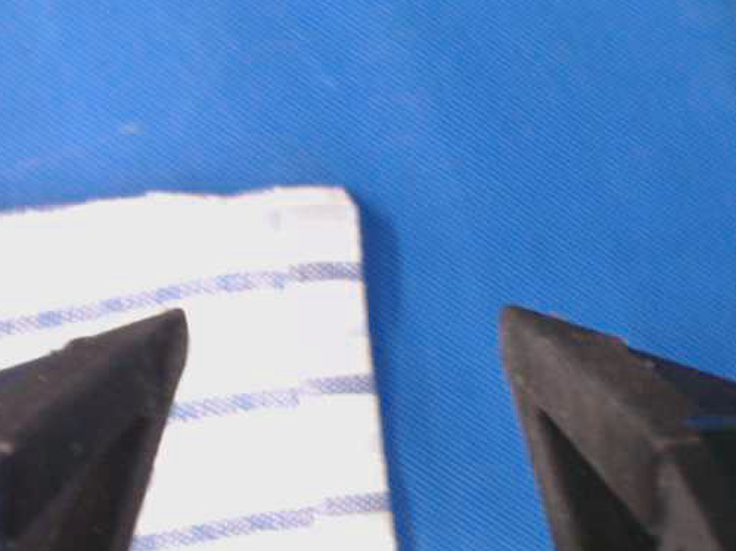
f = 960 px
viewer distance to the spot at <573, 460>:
13.2 centimeters
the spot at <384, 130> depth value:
24.5 centimeters
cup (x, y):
can't see any cup
